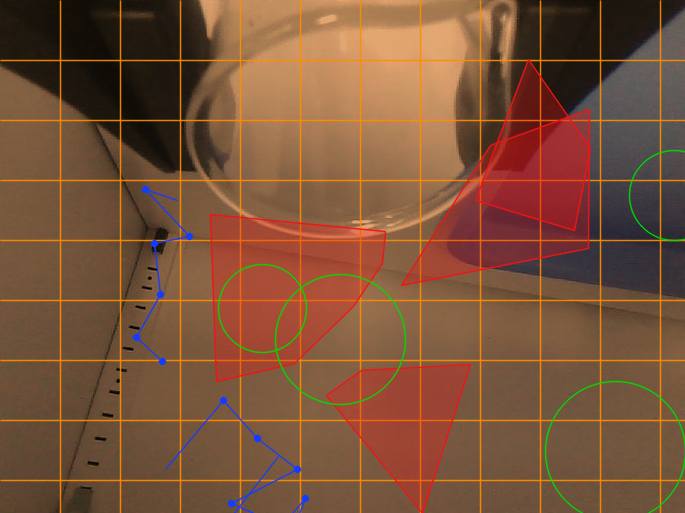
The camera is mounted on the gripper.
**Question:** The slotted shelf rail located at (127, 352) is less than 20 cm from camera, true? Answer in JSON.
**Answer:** {"answer": false}

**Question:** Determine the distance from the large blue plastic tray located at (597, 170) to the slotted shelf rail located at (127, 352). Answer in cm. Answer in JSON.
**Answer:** {"answer_cm": 41.4}

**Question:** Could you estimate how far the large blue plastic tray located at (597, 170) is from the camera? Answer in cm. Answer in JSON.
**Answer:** {"answer_cm": 34.6}

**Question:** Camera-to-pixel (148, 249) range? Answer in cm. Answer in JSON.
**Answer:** {"answer_cm": 52.2}

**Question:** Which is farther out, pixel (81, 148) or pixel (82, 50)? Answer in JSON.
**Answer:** {"answer": "pixel (81, 148)"}

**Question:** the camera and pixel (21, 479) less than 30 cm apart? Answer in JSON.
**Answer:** {"answer": false}

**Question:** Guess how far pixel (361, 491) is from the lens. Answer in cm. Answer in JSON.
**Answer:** {"answer_cm": 46.7}

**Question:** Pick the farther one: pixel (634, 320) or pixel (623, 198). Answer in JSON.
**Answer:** {"answer": "pixel (634, 320)"}

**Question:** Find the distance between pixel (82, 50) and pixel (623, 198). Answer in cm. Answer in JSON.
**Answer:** {"answer_cm": 37.6}

